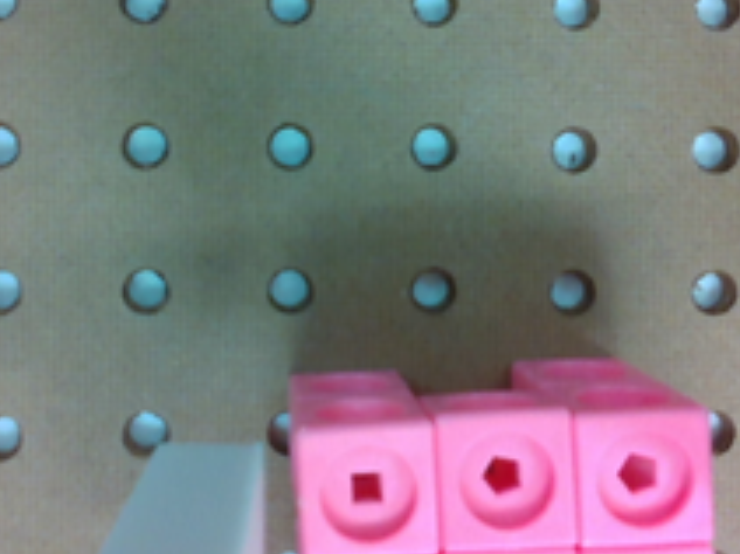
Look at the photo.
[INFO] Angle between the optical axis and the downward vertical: 8°
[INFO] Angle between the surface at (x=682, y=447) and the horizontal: 12°
